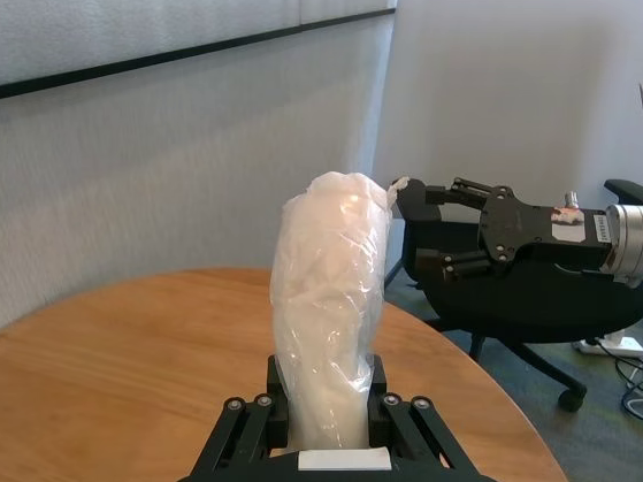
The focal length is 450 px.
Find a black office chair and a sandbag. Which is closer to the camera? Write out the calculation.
Black office chair: pixel (533, 298), depth ~ 93.8 cm
Sandbag: pixel (328, 306), depth ~ 15.5 cm
Compare the depths: 15.5 < 93.8
Answer: sandbag
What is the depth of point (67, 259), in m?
0.544
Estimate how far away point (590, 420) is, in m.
1.269
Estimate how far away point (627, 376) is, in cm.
140.0
